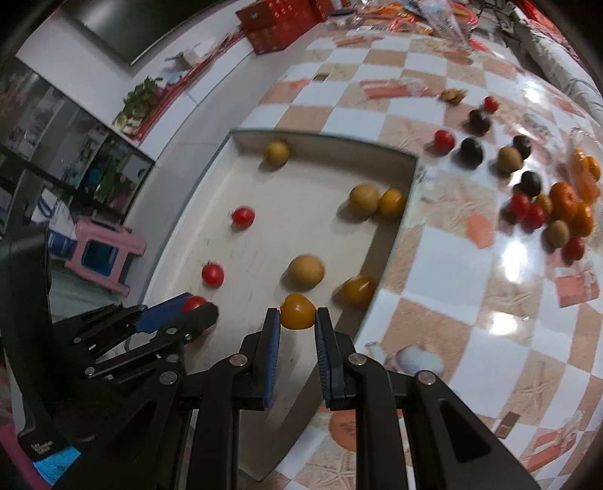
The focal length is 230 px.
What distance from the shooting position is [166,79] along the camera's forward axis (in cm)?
120.7

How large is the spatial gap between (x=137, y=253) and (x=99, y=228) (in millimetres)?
300

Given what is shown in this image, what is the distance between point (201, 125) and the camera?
1.353m

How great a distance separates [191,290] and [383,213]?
198 mm

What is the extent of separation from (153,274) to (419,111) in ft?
1.149

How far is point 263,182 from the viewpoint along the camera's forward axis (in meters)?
0.233

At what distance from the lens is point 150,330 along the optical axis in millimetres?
145

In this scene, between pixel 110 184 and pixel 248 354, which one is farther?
pixel 110 184

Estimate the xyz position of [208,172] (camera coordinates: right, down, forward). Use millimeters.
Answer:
(-99, -95, 236)

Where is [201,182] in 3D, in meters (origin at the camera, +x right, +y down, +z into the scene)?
(-0.105, -0.083, 0.233)

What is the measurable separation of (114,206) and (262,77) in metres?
1.408

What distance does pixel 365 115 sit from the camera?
0.220 m

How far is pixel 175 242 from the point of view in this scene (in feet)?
0.760

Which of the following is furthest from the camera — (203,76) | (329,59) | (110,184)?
(203,76)

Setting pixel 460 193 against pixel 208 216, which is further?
pixel 208 216

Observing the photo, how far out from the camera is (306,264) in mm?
164

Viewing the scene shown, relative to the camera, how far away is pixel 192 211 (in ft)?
0.779

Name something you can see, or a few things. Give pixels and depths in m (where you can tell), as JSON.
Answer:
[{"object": "pink stool", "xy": [101, 256], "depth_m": 1.060}, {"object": "tray", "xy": [391, 240]}, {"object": "yellow-orange fruit", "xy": [297, 310], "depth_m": 0.117}]
